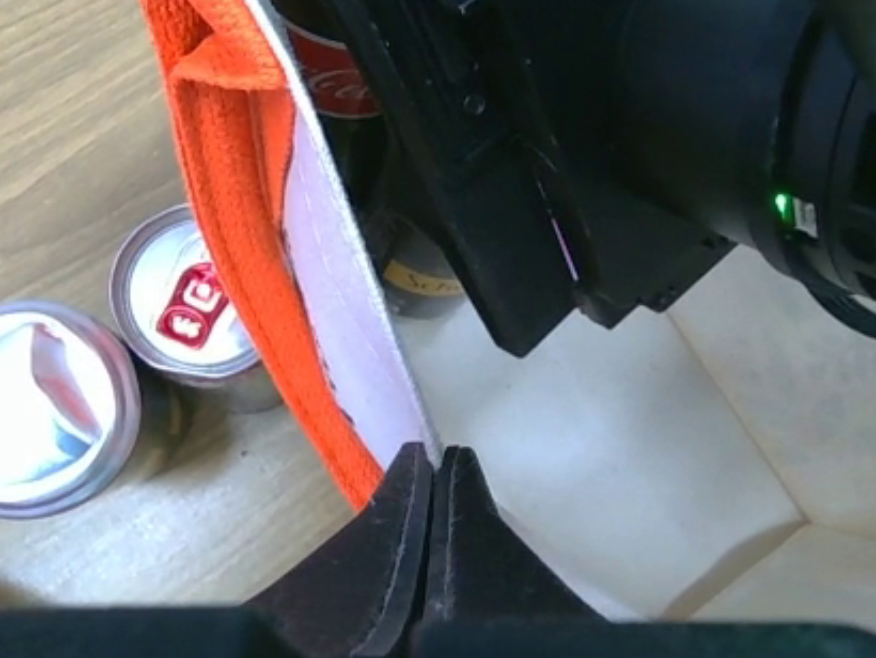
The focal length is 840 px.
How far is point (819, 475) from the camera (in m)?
0.37
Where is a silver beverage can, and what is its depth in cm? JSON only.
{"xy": [35, 411], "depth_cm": 21.2}
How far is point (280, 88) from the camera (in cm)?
13.2
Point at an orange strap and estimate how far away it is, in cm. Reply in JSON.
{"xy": [225, 75], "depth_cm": 13.5}
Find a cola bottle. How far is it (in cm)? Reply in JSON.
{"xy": [419, 283], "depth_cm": 31.1}
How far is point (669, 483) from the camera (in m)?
0.39
